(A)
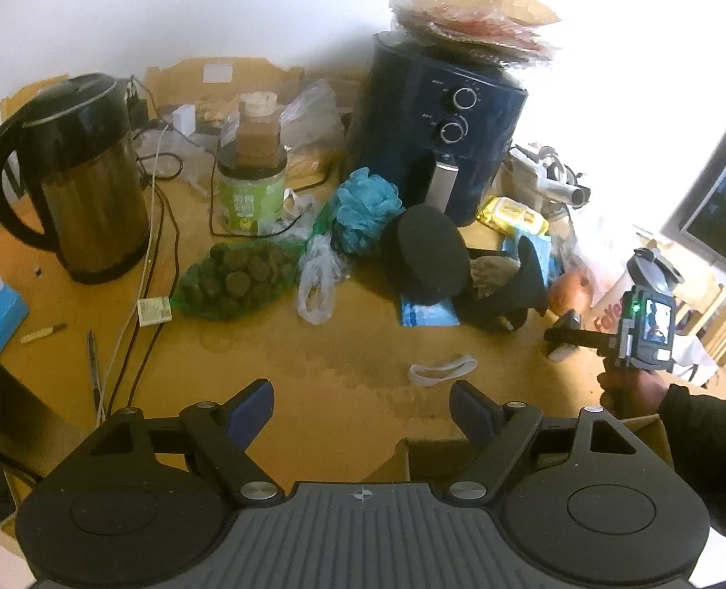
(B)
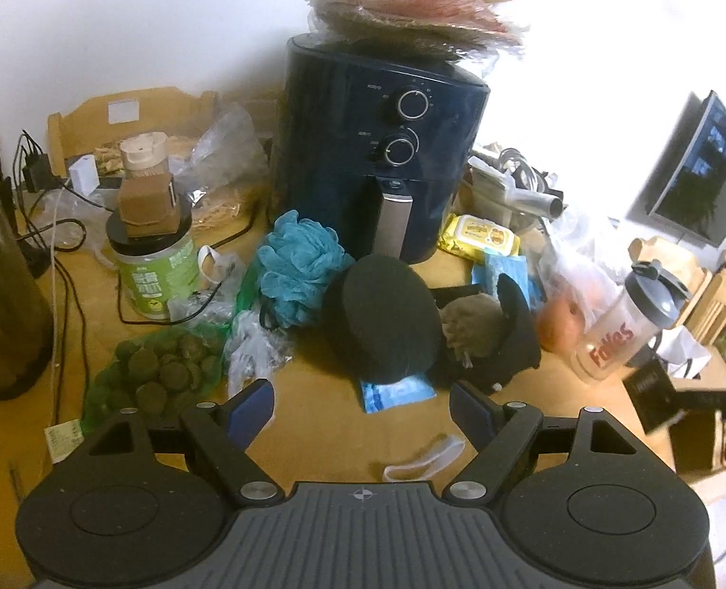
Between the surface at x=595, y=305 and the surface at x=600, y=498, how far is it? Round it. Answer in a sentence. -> The distance of the surface at x=600, y=498 from the surface at x=595, y=305 is about 0.48 m.
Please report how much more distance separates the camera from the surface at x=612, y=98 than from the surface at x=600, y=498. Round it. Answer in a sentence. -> The surface at x=612, y=98 is more remote from the camera than the surface at x=600, y=498 by 0.61 m.
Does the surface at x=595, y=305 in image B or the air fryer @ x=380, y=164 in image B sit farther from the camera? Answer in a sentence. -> Of the surface at x=595, y=305 in image B and the air fryer @ x=380, y=164 in image B, the one with the larger depth is the surface at x=595, y=305 in image B.
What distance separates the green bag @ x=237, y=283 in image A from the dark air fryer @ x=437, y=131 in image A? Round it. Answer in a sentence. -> Taking depth into account, the green bag @ x=237, y=283 in image A and the dark air fryer @ x=437, y=131 in image A are 0.31 m apart.
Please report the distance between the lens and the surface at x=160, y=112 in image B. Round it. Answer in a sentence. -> Measured from the camera, the surface at x=160, y=112 in image B is 0.53 m away.
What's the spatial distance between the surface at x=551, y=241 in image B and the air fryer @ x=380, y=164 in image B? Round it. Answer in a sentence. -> The estimated distance from the air fryer @ x=380, y=164 in image B to the surface at x=551, y=241 in image B is 0.32 m.
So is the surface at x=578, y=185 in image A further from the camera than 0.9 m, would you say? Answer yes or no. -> no
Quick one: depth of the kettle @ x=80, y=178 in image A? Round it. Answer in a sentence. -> The depth of the kettle @ x=80, y=178 in image A is 0.28 m.
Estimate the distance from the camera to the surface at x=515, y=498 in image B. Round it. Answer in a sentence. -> The distance between the lens and the surface at x=515, y=498 in image B is 0.05 m.
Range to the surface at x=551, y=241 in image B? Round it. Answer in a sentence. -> The camera sees the surface at x=551, y=241 in image B at a depth of 0.49 m.
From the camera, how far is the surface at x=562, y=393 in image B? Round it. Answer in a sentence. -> Looking through the camera, the surface at x=562, y=393 in image B is about 0.39 m away.
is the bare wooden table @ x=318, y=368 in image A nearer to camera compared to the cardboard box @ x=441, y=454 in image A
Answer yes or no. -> no
